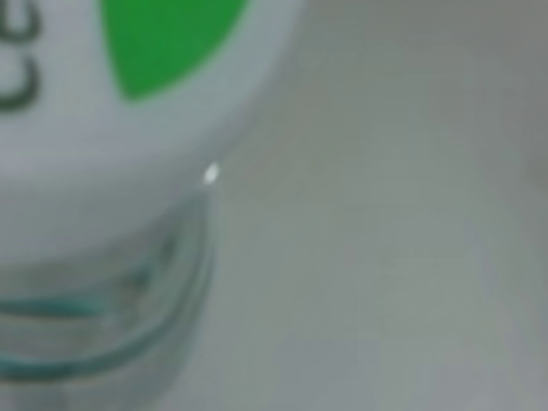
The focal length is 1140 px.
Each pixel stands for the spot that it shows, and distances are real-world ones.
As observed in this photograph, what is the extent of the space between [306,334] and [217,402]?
0.026 metres

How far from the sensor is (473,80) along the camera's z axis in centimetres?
29.6

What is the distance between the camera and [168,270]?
248mm

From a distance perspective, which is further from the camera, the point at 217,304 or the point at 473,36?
the point at 473,36

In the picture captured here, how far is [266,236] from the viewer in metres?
0.262

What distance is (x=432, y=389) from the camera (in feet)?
0.867

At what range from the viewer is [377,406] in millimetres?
258

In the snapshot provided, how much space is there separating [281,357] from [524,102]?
0.321 feet

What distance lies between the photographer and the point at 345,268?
0.266 m

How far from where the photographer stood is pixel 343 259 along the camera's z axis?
267mm

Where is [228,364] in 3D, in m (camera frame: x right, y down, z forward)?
(-0.010, 0.035, 0.249)

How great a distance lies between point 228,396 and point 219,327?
15mm

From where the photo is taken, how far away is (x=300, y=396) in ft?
0.827

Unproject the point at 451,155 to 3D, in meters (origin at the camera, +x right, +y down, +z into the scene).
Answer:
(0.044, -0.012, 0.286)

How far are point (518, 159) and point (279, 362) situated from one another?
8.6 cm

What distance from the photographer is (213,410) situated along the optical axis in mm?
244

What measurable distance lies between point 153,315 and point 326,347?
0.136 feet

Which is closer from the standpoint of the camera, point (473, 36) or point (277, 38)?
point (277, 38)

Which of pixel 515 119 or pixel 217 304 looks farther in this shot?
pixel 515 119

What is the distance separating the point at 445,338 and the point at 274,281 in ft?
0.142

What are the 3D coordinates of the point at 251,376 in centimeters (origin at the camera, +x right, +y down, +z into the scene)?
(-0.5, 3.7, 25.0)
